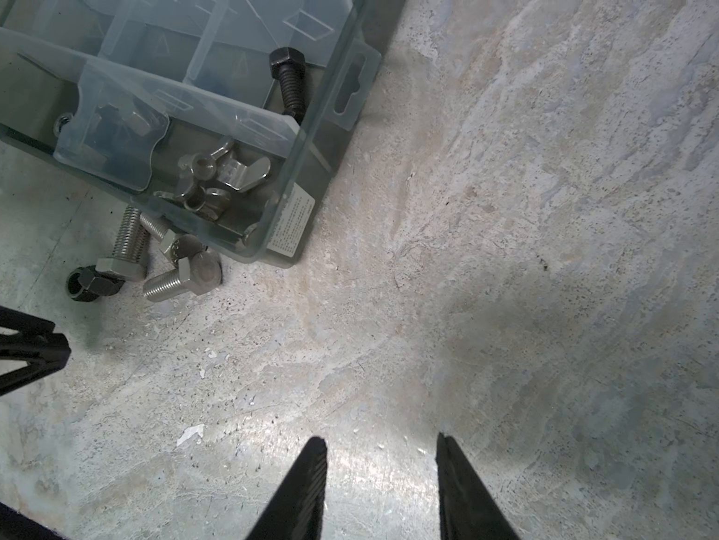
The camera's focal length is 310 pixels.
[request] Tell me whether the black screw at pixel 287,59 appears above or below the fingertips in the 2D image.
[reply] Above.
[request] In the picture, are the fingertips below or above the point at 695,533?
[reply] Above.
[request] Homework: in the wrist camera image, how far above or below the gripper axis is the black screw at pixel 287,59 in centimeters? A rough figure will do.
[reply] 11 centimeters up.
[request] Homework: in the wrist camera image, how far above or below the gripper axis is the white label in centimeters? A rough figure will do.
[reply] 4 centimeters up.
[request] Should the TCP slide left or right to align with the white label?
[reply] Left.
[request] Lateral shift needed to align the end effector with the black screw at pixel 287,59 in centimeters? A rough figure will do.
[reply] 5 centimeters left.
